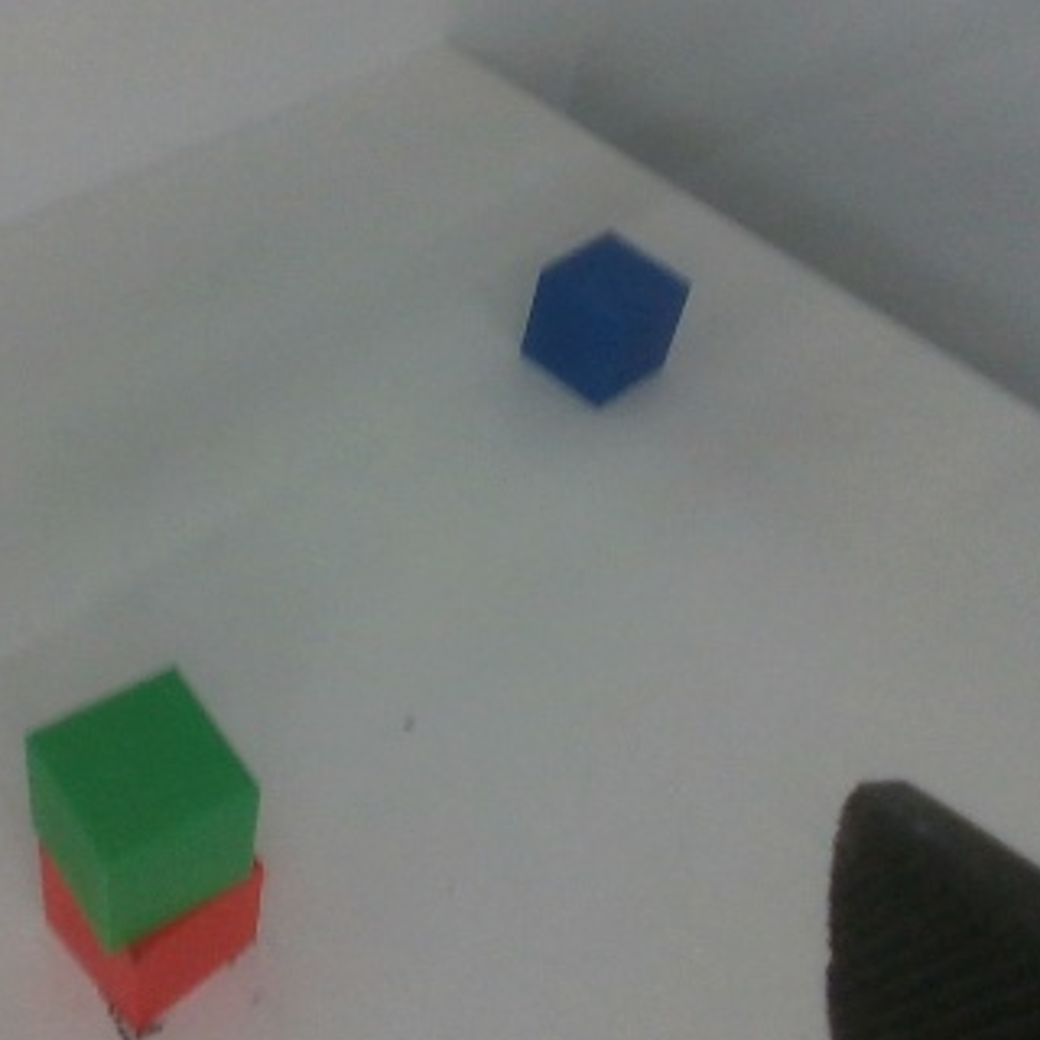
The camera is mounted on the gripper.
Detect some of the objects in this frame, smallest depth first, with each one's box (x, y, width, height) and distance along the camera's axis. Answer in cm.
- green cube: [26, 670, 234, 282]; 42.1 cm
- red cube: [39, 848, 224, 189]; 45.9 cm
- blue cube: [520, 231, 169, 175]; 65.5 cm

